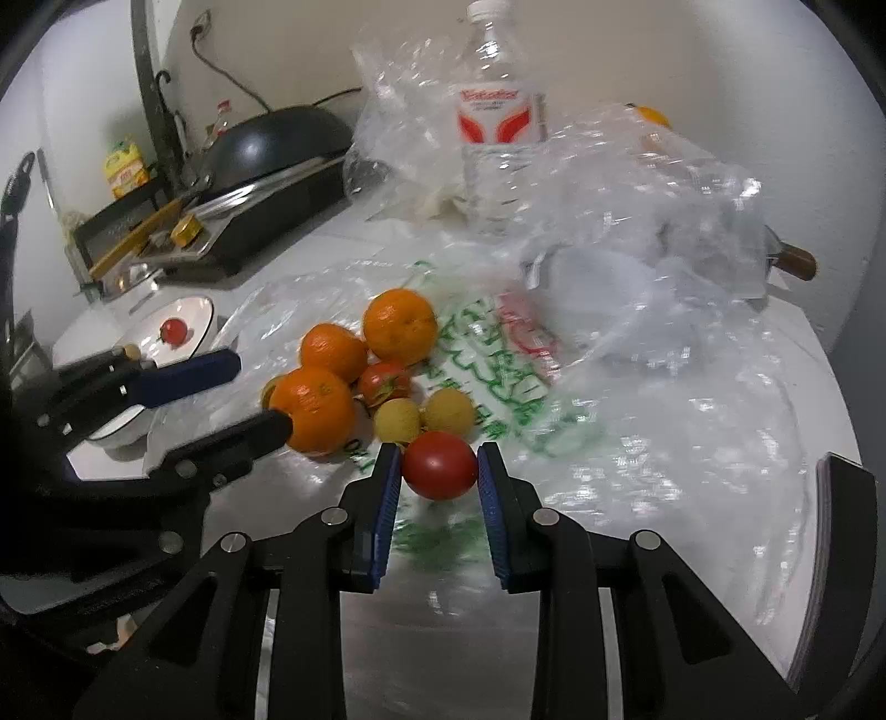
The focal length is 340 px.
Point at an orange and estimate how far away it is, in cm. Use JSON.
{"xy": [398, 321], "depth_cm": 18.2}
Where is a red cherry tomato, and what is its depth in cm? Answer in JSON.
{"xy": [173, 331], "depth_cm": 24.3}
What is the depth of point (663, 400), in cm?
13.1
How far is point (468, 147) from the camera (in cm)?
20.9
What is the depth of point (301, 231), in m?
0.431
